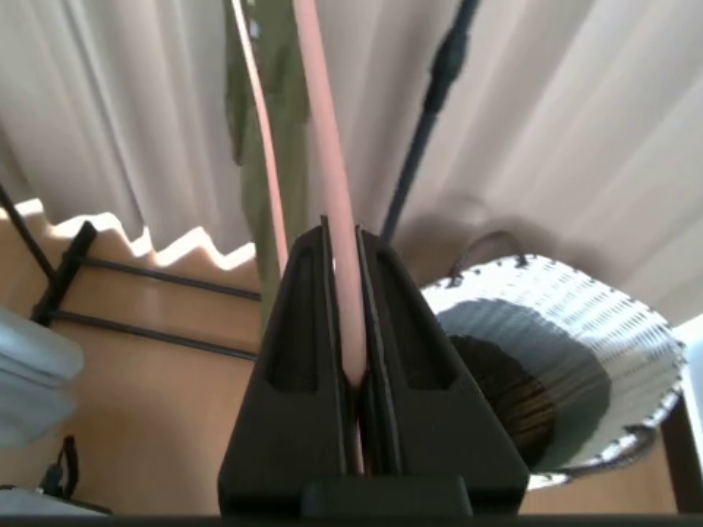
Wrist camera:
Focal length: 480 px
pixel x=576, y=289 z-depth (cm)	88
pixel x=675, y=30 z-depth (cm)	66
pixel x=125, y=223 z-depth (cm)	120
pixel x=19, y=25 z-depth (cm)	76
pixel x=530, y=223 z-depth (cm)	102
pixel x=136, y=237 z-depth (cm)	126
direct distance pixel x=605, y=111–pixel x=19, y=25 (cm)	97
